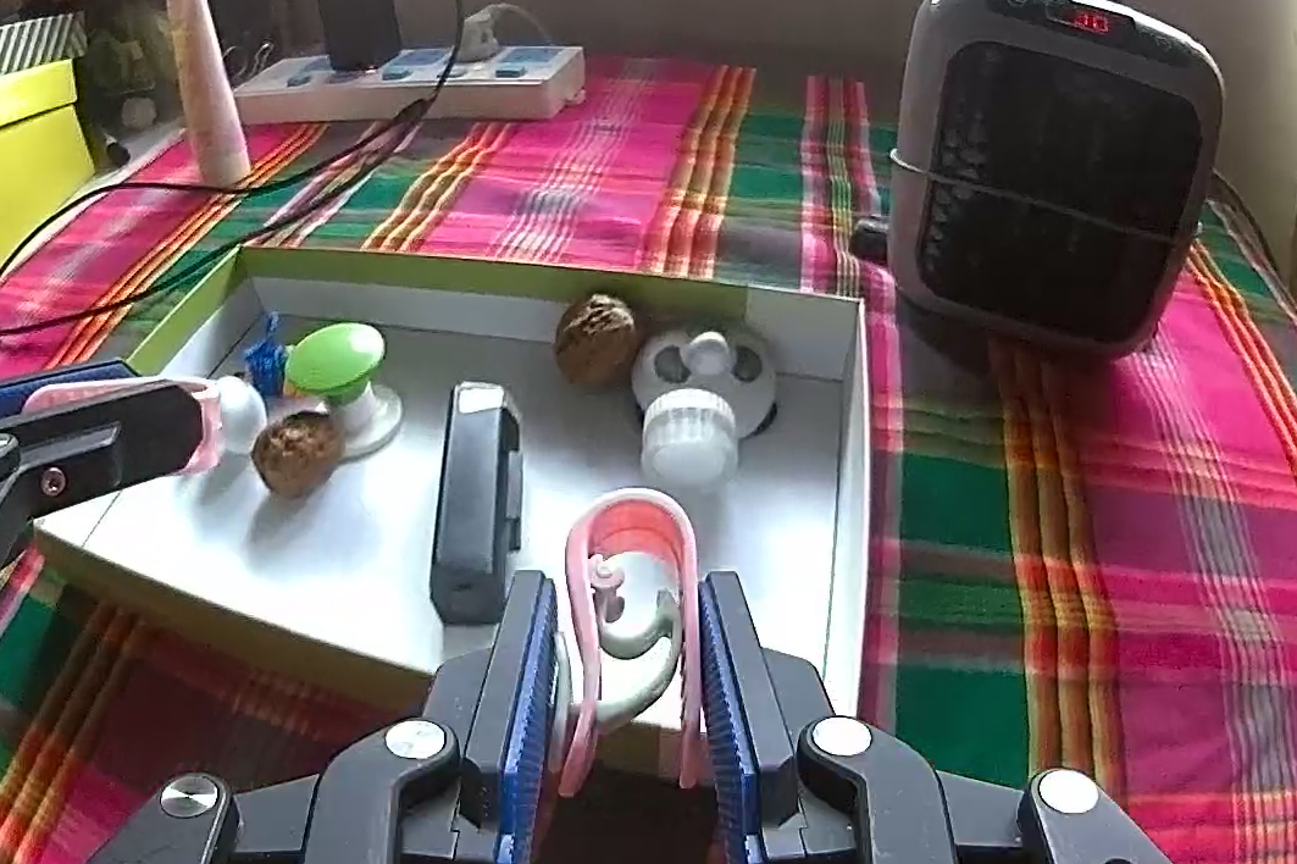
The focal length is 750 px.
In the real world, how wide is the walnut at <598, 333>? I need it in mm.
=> 26 mm.
